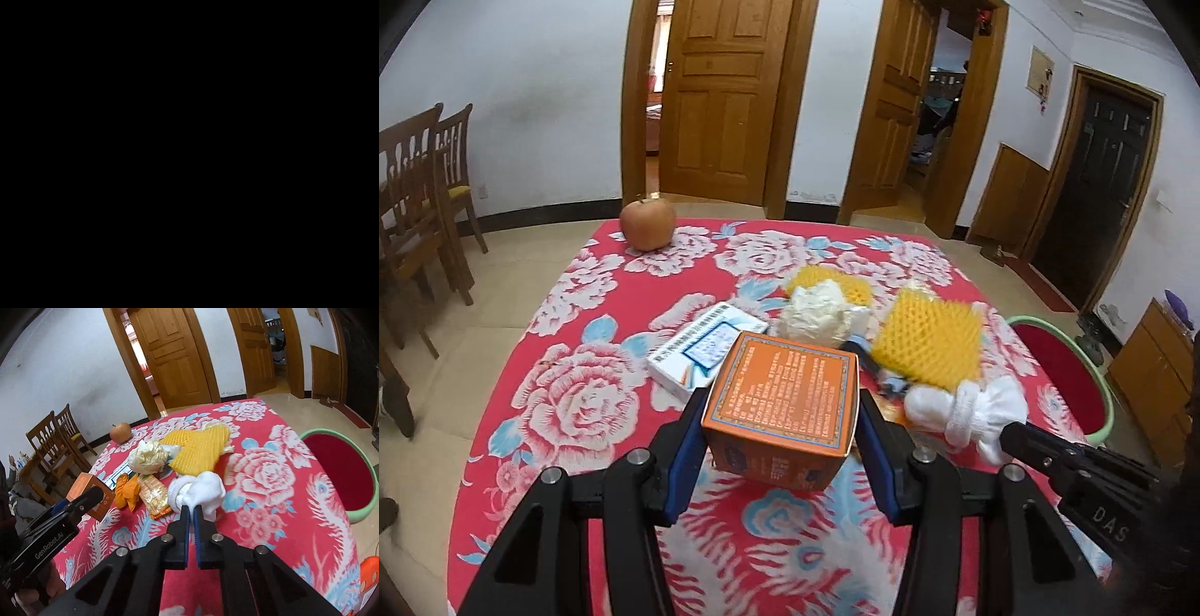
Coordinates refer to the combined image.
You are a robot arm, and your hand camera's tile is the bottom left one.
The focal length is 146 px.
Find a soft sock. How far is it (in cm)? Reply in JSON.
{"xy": [199, 491], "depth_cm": 12.6}
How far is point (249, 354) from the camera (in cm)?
137.0
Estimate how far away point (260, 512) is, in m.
0.161
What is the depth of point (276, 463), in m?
0.204
